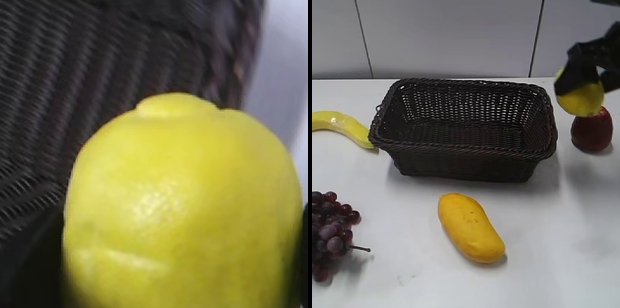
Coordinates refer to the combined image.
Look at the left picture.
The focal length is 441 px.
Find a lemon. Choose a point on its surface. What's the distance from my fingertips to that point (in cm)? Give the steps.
Where the fingertips would meet: pixel (185, 243), depth ≈ 12.1 cm
Lemon: pixel (184, 244), depth ≈ 8.6 cm
Ahead = object depth − fingertip depth = 8.6 − 12.1 = -3.5 cm
Right of the fingertips ≈ 0.0 cm
Down from the fingertips ≈ -0.7 cm
Distance = √(ahead² + right² + down²) = √((-3.5)² + 0.0² + (-0.7)²) = 3.6 cm
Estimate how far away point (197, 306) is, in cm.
8.6
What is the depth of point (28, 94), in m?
0.314
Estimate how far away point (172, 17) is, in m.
0.277
